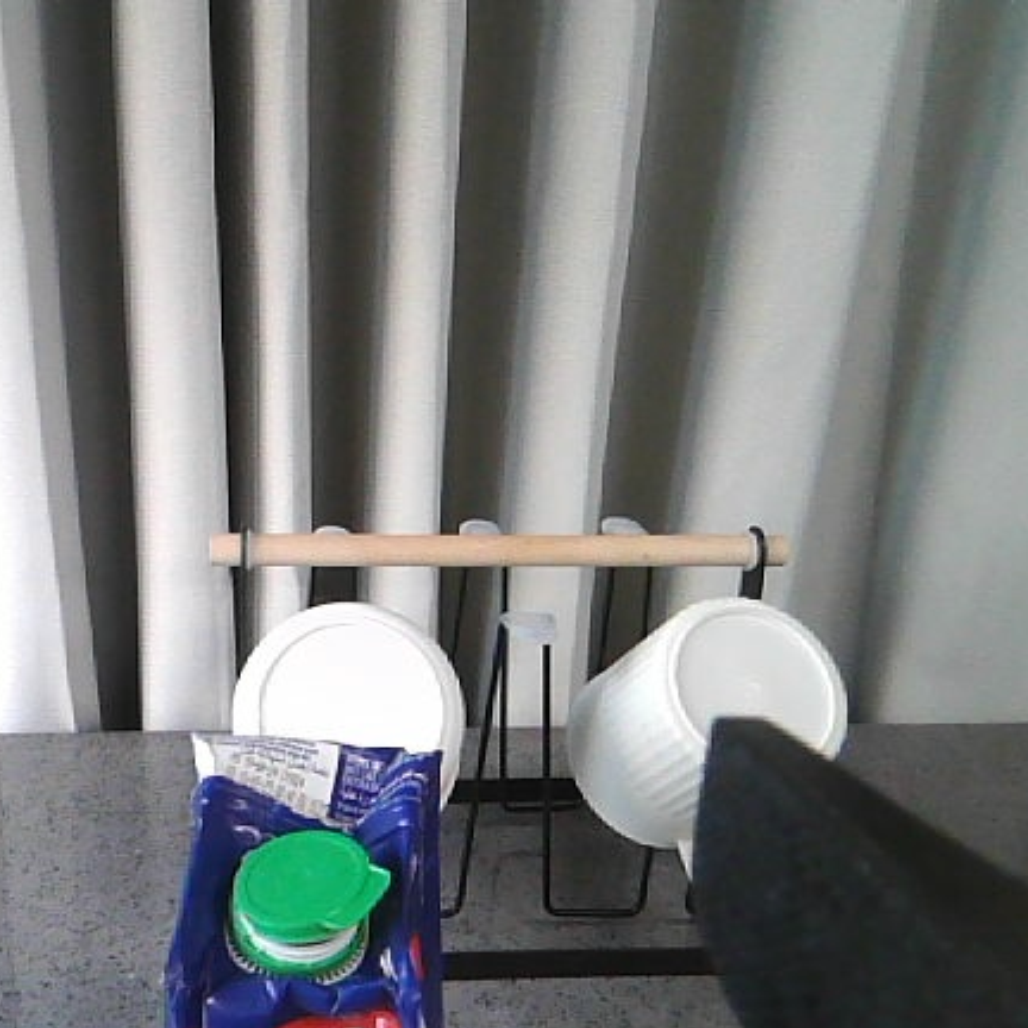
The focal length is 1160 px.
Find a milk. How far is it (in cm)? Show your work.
Location: (310, 1003)
Endpoints: (172, 939), (439, 939)
Size in pixels = 439 - 172 = 267 px
Physical size ≈ 6.0 cm
Depth = focal length × physical size / size in pixels = 1160 × 6.0 / 267 = 26.1 cm
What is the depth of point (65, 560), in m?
0.64
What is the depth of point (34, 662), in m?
0.66
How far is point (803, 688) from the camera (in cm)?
44.7
